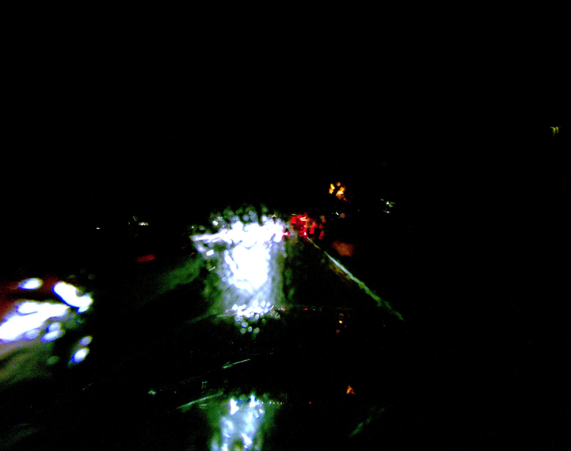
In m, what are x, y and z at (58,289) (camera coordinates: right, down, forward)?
(-2.47, 0.69, 2.29)

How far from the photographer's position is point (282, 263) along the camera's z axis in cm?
835

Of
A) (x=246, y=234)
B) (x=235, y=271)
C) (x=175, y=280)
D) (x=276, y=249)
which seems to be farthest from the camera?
(x=246, y=234)

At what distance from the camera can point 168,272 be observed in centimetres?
388

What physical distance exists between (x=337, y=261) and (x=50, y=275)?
7.40 m

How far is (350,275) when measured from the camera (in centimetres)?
644

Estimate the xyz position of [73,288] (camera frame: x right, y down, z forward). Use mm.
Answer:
(-2388, 698, 2367)

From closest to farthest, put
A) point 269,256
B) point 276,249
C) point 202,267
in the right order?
point 202,267 < point 269,256 < point 276,249

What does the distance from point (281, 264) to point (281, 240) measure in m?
5.75

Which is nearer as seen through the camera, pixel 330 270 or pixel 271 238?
pixel 330 270

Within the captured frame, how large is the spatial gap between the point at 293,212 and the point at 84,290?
11.8 metres

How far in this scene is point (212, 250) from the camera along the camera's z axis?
575 centimetres

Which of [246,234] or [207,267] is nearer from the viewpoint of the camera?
[207,267]

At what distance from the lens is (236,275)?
262 inches

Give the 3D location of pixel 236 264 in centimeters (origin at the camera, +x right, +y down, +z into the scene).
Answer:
(-210, 157, 844)

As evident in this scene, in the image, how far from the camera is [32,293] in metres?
2.25

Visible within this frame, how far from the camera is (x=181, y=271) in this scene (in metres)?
4.37

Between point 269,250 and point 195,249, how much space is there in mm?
8059

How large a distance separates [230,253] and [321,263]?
17.9ft

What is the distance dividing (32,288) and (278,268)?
19.2 ft

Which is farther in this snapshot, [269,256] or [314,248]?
[314,248]

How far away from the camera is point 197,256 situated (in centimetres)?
510

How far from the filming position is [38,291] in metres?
2.29
